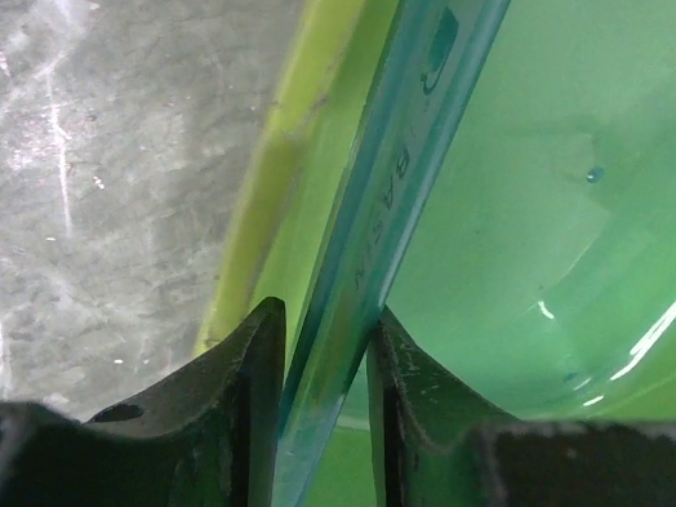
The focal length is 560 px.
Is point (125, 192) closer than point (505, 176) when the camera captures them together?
Yes

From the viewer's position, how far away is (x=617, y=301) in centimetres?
27.7

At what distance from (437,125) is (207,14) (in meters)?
0.098

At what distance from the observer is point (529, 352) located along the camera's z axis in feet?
0.945

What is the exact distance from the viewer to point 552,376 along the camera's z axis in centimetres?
30.1

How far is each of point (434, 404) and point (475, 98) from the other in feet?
0.452

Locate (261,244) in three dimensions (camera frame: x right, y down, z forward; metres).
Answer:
(-0.030, -0.004, 0.217)

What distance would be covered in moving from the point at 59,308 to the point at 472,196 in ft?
0.547

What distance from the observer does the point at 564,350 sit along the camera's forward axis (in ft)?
0.957

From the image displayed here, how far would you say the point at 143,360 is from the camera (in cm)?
24.5

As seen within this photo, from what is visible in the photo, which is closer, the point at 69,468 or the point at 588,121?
the point at 69,468

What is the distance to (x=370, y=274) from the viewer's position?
0.112 meters

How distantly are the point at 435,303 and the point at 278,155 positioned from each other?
0.104m

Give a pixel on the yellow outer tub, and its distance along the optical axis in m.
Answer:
(290,139), 0.192 m

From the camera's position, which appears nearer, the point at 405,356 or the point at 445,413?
the point at 445,413

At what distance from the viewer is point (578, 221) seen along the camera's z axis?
0.239m

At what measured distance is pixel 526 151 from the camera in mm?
209

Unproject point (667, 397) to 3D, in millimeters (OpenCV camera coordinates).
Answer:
(172, 75, 284)
